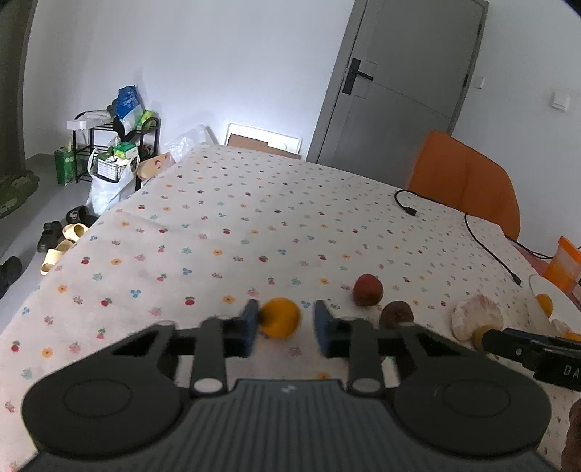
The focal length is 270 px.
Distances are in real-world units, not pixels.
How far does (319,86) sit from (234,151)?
1.258 m

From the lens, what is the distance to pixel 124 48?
1185mm

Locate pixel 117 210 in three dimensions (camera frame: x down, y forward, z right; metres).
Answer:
(-0.030, 0.217, -0.162)

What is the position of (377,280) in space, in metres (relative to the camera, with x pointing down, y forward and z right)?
(0.029, 0.198, 0.067)

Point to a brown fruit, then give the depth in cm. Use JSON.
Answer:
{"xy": [395, 314], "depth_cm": 17.6}

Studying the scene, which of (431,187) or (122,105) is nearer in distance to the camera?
(431,187)

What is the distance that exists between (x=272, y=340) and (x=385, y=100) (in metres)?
1.655

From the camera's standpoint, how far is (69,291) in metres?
0.134

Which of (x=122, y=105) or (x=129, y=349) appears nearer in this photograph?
(x=129, y=349)

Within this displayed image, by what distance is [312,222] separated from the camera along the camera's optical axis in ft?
0.956

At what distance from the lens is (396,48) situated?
1212 millimetres

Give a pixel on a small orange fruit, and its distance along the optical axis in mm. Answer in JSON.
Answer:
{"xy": [280, 317], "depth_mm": 134}

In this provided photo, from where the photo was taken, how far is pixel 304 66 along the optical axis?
133.2cm

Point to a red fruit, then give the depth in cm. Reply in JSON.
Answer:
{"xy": [367, 290], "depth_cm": 19.4}

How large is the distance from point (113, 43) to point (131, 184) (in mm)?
1065

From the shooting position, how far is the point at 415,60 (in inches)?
48.84

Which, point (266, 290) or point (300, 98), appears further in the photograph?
point (300, 98)

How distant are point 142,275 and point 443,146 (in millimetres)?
776

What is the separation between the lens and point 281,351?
0.153 metres

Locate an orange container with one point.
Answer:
(564,263)

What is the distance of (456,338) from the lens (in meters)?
0.193
